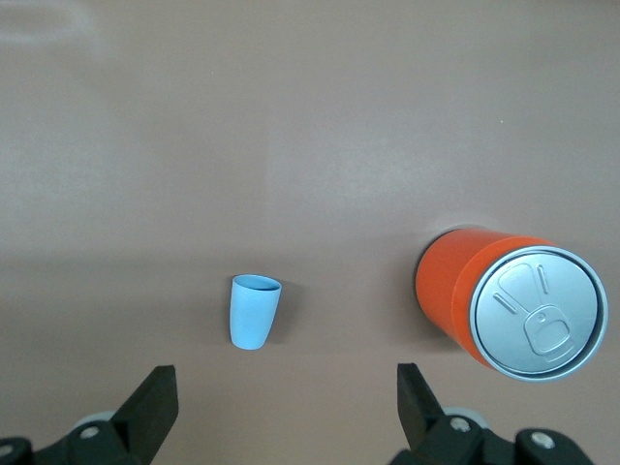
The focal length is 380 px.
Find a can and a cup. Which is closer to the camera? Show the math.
Can: at (515, 297), depth ~ 44.2 cm
Cup: at (255, 295), depth ~ 57.8 cm
Compare the depths: 44.2 < 57.8
Closer: can
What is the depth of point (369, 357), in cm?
65.6
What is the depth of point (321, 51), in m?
0.610
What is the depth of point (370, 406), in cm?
66.4
